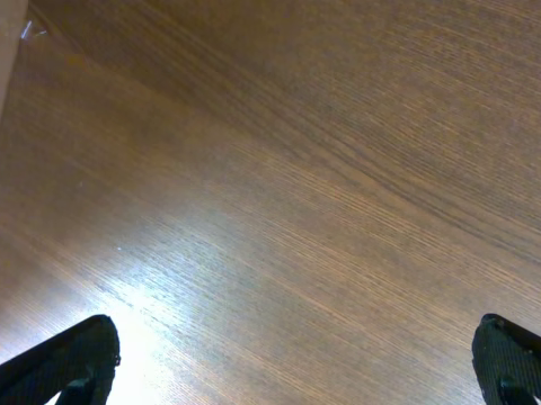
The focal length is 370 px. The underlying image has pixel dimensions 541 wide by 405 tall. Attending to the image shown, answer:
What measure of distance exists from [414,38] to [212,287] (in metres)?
0.26

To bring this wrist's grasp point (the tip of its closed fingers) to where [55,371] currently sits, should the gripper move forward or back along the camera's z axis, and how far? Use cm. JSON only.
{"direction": "back", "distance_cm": 2.0}

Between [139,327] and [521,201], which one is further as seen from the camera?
[139,327]

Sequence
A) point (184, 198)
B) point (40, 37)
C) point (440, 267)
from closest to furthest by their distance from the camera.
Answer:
point (440, 267)
point (184, 198)
point (40, 37)

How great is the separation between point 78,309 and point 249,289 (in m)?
0.20

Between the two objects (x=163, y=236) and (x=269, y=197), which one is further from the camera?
(x=163, y=236)

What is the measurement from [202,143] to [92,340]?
244 millimetres

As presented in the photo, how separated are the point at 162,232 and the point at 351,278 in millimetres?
174

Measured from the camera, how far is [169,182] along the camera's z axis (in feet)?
1.09

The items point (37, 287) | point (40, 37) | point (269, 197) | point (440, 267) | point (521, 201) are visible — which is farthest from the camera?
point (37, 287)

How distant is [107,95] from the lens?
34.4 centimetres

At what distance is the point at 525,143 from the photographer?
0.23 m

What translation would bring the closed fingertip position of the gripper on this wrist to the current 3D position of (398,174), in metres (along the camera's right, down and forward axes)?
(0.088, -0.054, 0.169)

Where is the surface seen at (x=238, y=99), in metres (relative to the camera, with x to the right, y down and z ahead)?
(-0.025, -0.084, 0.300)

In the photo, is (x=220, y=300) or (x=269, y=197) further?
(x=220, y=300)

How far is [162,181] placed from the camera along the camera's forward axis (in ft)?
1.10

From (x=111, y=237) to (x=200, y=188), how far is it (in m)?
0.11

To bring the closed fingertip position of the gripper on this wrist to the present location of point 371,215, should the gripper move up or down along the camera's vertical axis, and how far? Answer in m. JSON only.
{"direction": "up", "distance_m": 0.024}

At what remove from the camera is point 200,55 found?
0.31m

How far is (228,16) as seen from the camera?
11.60 inches

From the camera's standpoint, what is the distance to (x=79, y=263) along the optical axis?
15.03 inches

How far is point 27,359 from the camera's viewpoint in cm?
7.2

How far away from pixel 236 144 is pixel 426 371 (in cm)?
23.6

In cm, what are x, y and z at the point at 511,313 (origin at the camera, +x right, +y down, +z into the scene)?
(17.2, 8.0, 24.7)

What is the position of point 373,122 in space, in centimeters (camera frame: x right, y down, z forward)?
(7.6, -6.0, 26.5)

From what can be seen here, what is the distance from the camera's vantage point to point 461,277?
256 mm

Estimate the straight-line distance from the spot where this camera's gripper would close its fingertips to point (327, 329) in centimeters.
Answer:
21.9
